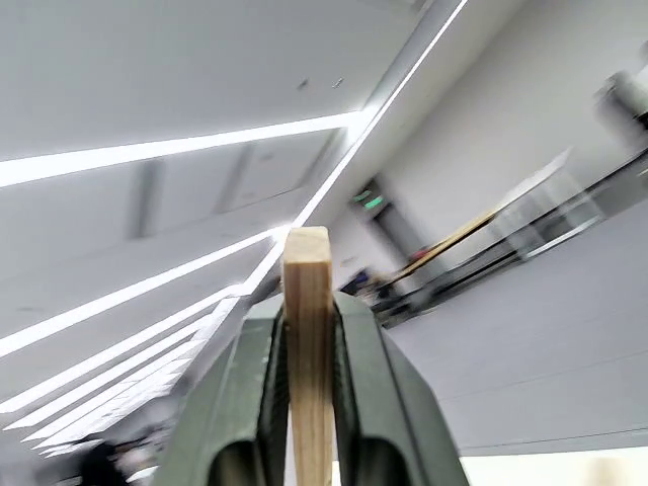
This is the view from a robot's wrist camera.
[request] Between the wooden bar seen at [307, 263] and the point at [369, 323], how far is it in cm? Roughly is fine. Tell me briefly.
[reply] Looks like 2 cm.
[request] Between the point at [315, 413] and the point at [361, 305], how far is it in cm? Roughly is fine. Tell me briefly.
[reply] Looks like 4 cm.
[request] Between the point at [406, 371] and the point at [227, 381], how far is it in cm? Roughly is fine. Tell me briefly.
[reply] Looks like 4 cm.
[request] Between the point at [269, 348] and the point at [278, 328], how far is it in cm? Roughly is fine. Tell me briefly.
[reply] Looks like 1 cm.
[request] Looking at this photo, is the point at [361, 305] or the point at [227, 381] farther from where the picture was taken? Tell me briefly.
[reply] My answer is the point at [361, 305].
[request] What's the z-distance of the wooden bar seen at [307, 263] from the camera in cm? Roughly is fine. Tell me briefly.
[reply] 8 cm or so.
